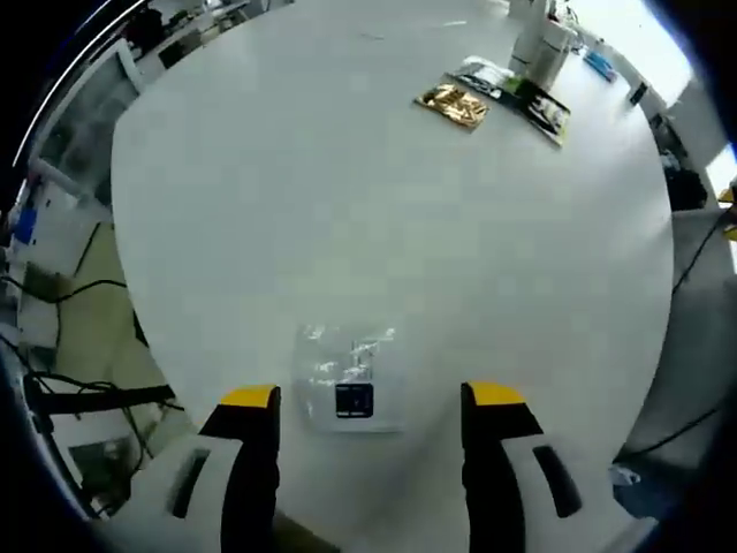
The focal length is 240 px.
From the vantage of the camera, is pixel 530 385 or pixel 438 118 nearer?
pixel 530 385

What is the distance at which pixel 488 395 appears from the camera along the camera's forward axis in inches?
3.54

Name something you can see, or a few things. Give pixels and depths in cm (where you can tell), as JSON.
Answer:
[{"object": "clear packet", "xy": [346, 375]}, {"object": "table", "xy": [346, 209], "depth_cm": 15.9}]

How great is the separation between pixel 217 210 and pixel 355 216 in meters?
0.114

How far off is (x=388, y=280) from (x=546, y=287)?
117 mm

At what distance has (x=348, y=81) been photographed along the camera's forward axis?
19.7 cm

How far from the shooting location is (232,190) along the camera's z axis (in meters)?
0.166

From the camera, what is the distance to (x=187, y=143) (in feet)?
0.615

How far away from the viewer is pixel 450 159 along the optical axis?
0.169 m

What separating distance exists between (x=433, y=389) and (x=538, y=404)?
0.085 m

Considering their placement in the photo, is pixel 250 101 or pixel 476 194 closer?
pixel 476 194

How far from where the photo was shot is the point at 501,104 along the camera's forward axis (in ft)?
0.609

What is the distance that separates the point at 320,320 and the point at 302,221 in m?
0.067

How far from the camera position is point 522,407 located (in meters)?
0.077

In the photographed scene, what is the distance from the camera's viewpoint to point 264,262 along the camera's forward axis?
15.1cm

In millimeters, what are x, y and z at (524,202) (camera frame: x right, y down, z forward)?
(120, -59, 161)

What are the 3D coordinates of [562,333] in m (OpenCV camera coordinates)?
(0.140, 0.042, 0.137)

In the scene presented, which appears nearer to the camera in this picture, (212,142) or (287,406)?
(287,406)
